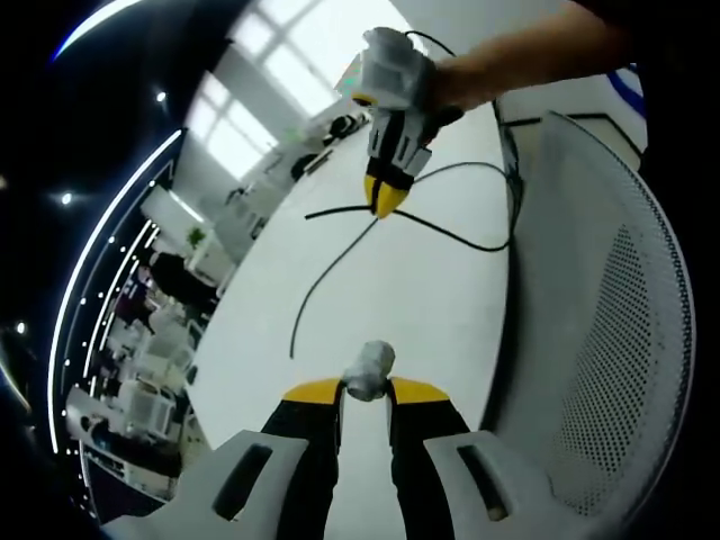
<question>Estimate the gland's real width, not how big it looks in the image. Round it.</question>
<answer>2 cm.</answer>
